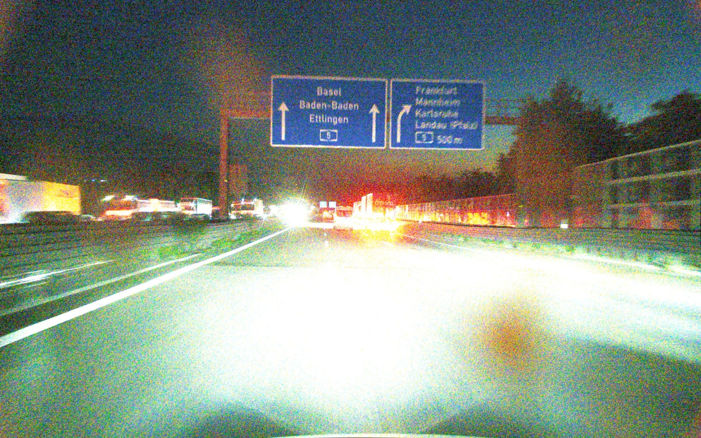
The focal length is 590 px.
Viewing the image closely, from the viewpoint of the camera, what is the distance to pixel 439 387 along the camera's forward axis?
5204mm

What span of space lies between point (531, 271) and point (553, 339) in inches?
389

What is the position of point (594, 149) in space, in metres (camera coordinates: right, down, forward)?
(15.38, -4.04, 38.06)

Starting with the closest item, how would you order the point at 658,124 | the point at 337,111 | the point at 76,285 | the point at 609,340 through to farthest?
the point at 609,340, the point at 76,285, the point at 658,124, the point at 337,111

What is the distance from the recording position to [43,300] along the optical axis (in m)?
9.79

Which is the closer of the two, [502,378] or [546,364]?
[502,378]

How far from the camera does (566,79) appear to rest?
139ft

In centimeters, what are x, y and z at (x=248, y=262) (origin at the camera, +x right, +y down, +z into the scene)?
(-333, 138, 1831)

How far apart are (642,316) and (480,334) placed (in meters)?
3.26

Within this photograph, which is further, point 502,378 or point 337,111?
point 337,111

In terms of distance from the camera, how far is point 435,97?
36050 millimetres

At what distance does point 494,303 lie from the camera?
10200 millimetres

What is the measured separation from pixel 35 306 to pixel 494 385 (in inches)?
299

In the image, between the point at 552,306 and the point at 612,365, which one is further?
the point at 552,306

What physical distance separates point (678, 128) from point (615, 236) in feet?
25.3

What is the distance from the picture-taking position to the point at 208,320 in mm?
8426

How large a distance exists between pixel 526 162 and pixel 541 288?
3328cm

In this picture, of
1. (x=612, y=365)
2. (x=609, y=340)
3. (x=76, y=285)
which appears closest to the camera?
(x=612, y=365)

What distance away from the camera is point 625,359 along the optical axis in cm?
632

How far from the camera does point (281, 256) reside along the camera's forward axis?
71.6ft

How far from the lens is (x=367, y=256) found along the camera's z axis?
22285 mm

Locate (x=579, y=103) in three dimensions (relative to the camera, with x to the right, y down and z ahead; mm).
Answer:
(15258, -7266, 40283)

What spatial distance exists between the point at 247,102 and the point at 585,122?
2121 centimetres
